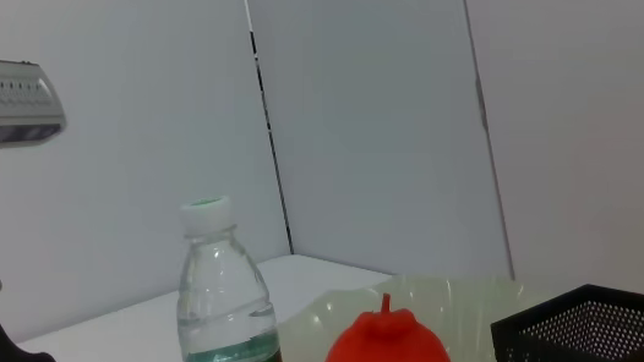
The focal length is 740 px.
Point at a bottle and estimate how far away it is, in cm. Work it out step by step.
Position in the image: (229, 340)
Edges: (177, 305), (267, 291)
Size in pixels = sqrt((267 - 177)**2 + (305 - 291)**2) = 91 px
True size ~ 5.4 cm
Distance from the camera = focal length * true size / size in pixels = 740 * 5.4 / 91 = 43.9 cm
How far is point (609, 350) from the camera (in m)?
0.37
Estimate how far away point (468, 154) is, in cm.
71.0
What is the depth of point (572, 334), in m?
0.38
